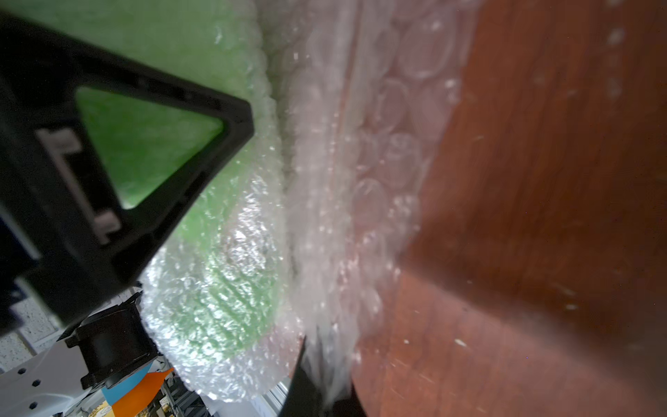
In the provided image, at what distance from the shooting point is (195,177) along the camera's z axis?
92 millimetres

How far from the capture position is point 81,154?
0.201 feet

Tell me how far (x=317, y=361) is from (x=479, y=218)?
7.1 cm

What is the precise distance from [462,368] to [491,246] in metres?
0.057

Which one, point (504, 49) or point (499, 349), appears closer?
point (504, 49)

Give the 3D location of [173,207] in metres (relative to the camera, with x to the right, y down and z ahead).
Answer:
(-0.055, 0.001, 0.086)

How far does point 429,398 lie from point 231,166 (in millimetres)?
144

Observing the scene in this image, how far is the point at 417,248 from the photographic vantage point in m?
0.096

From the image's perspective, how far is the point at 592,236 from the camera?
62mm

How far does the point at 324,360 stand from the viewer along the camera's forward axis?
0.079m

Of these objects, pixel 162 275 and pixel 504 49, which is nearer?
pixel 504 49

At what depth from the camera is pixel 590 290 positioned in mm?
66

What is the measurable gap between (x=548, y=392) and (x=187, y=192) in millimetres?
146

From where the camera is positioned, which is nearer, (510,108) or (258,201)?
(510,108)

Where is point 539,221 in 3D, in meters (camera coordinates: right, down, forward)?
(0.063, 0.004, 0.068)

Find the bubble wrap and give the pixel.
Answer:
(379, 163)

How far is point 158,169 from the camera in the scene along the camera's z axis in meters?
0.087

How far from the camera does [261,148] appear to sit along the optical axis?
0.355ft
